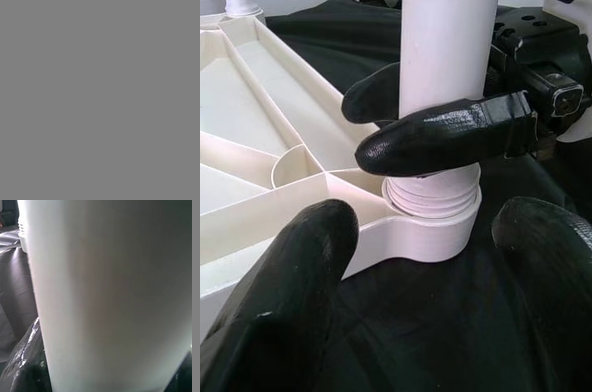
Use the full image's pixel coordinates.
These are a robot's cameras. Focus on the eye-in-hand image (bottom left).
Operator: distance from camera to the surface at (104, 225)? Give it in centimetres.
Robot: 4.2 cm
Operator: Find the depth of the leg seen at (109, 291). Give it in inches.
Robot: 2.0 in
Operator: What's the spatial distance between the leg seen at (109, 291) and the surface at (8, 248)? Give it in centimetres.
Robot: 38.2 cm
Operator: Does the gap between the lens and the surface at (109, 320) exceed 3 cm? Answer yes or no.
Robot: Yes
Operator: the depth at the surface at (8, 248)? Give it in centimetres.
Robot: 36.4 cm
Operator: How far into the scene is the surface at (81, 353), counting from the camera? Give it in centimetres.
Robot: 6.0 cm
